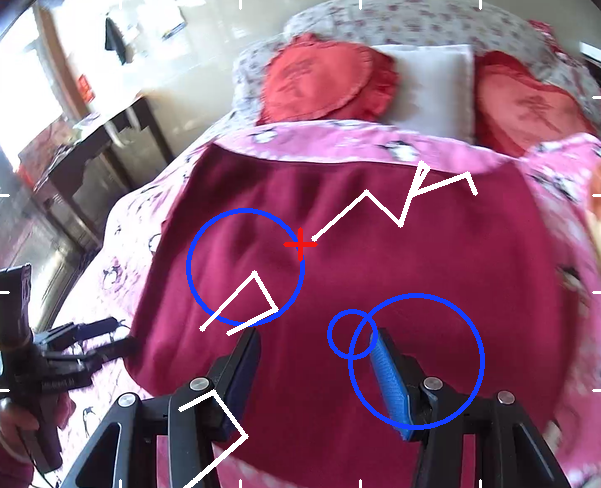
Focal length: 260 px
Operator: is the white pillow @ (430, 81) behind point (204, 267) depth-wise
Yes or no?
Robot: yes
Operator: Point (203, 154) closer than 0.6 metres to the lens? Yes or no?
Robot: yes
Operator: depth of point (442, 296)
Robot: roughly 0.153 metres
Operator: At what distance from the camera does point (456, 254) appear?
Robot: roughly 0.162 metres
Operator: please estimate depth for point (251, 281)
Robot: roughly 0.209 metres
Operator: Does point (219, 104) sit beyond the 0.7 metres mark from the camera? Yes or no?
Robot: yes
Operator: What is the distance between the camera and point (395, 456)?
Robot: roughly 0.112 metres
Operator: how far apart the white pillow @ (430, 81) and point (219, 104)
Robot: roughly 1.172 metres
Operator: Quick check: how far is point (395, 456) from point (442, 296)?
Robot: roughly 0.112 metres
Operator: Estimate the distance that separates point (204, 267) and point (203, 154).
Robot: roughly 0.127 metres
